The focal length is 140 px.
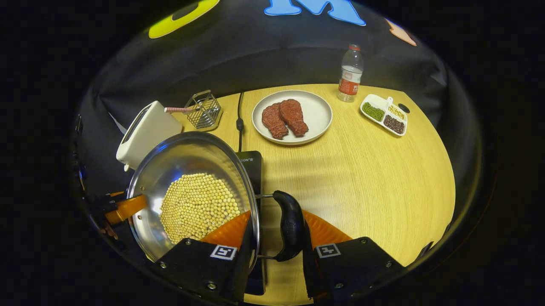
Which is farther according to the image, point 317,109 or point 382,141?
point 317,109

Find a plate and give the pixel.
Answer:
(316,112)

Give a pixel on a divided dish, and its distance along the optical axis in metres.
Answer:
[382,114], 0.290 metres

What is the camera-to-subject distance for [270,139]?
11.80 inches

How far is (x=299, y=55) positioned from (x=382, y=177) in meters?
0.47

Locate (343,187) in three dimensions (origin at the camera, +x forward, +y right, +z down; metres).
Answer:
(0.240, 0.139, 0.069)

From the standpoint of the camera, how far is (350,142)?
0.29m

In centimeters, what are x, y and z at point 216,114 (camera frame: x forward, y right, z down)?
(37.8, -17.6, -14.7)

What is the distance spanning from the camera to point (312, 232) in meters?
0.09

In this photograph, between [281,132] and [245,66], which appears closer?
[281,132]

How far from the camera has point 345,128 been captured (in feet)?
1.02

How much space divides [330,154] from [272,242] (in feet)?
0.77

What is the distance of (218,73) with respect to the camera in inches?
14.81

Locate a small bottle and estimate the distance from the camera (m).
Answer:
[351, 72], 0.256 m

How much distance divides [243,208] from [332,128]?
0.29 m

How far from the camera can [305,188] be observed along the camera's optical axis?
256 mm

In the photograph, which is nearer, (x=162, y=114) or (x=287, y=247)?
(x=287, y=247)

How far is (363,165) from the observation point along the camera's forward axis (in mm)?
252

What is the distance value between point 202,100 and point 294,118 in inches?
12.16

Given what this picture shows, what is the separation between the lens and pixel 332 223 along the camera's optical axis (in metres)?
0.21
